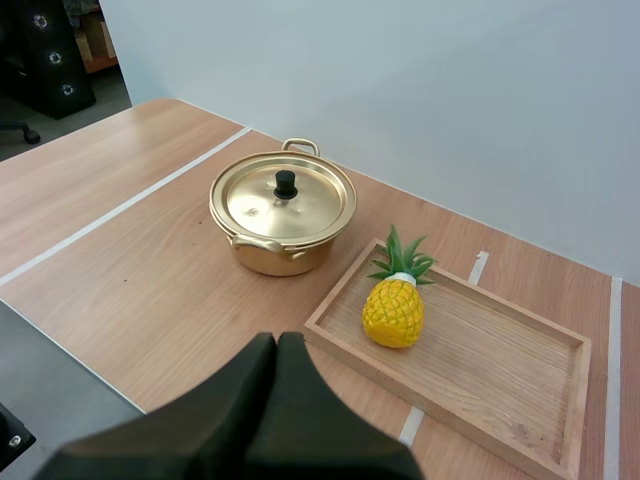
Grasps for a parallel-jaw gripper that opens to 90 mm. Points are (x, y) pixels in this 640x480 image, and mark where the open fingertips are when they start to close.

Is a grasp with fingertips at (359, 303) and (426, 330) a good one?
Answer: Yes

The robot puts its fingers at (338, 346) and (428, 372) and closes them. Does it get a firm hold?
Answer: No

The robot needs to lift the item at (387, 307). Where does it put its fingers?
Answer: [[359, 270], [425, 299]]

